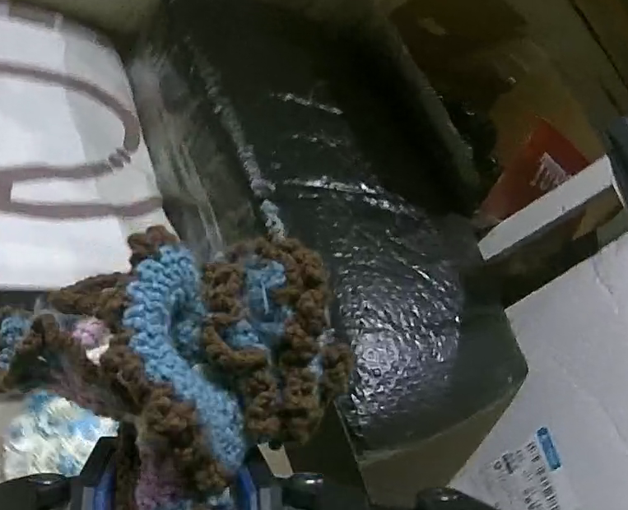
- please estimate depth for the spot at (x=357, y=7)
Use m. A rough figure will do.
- 0.55 m.
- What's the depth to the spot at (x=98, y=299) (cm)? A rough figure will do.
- Roughly 12 cm.
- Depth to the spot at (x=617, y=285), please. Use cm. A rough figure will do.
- Depth: 46 cm.
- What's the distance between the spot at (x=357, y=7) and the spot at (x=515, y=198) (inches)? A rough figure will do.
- It comes to 9 in.
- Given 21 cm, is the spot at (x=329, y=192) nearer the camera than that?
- No
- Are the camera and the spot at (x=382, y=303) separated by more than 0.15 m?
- Yes
